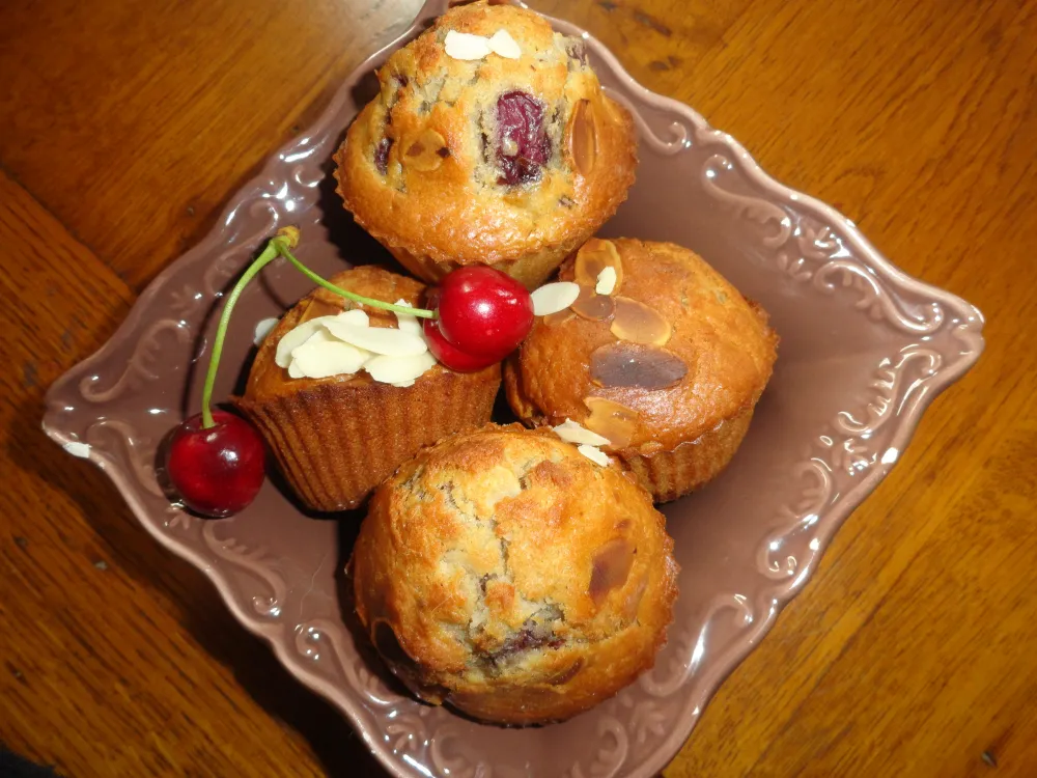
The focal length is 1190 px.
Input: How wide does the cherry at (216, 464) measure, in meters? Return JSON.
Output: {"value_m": 0.023}
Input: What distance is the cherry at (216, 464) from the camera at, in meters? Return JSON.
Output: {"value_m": 0.266}
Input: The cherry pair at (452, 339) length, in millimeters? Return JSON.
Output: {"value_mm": 88}
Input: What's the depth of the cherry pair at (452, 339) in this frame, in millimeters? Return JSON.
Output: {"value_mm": 259}
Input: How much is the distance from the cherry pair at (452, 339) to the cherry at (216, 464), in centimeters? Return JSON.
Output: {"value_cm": 6.0}
